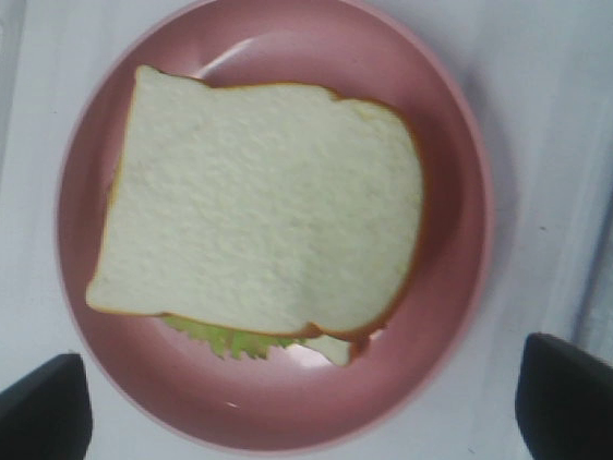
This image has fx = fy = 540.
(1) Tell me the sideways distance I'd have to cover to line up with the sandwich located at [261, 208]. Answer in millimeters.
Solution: Left: 11 mm
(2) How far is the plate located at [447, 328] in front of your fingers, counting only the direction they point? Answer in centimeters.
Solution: 9.2 cm
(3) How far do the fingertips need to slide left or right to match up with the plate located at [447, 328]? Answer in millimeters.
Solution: Right: 65 mm
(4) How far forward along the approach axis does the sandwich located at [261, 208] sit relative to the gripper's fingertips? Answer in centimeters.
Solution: 11.1 cm
